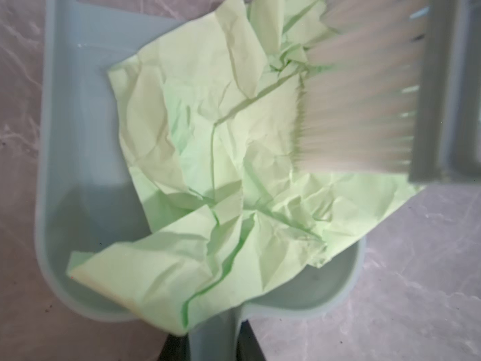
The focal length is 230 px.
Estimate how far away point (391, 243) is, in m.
0.12
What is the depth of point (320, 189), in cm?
9.2
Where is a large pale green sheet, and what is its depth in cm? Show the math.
Location: (244, 219)
Edge pixels: (148, 44), (271, 289)
Size in pixels = √((271 − 148)² + (289 − 44)²) = 274 px
Real size ≈ 10.1 cm
Depth = focal length × real size ÷ size in pixels = 230 × 10.1 ÷ 274 = 8.5 cm
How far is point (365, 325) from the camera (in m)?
0.12
